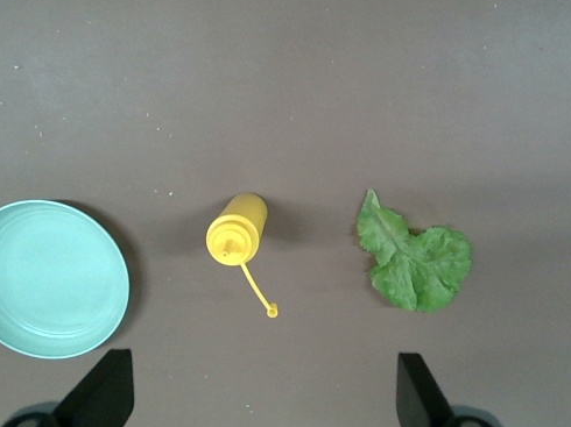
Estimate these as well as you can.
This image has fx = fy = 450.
<question>So is the yellow squeeze bottle left of the fingers, or right of them? Use a full sentence.</question>
<answer>To bring the tool in line with the yellow squeeze bottle, nudge it left.</answer>
<question>How far away from the fingertips is the lettuce leaf? Use a full sentence.</question>
<answer>The Euclidean distance from the gripper fingertips to the lettuce leaf is 0.417m.</answer>
<question>What's the approach-axis offset to the yellow squeeze bottle from the fingertips? Use a full sentence.</question>
<answer>To be level with the yellow squeeze bottle, the gripper must still advance 0.233m.</answer>
<question>Hand frame: the yellow squeeze bottle's up/down offset from the tool axis? Use a full sentence.</question>
<answer>In the eye-in-hand camera, the up/down gap between the gripper's aim and the yellow squeeze bottle is 0.004m up.</answer>
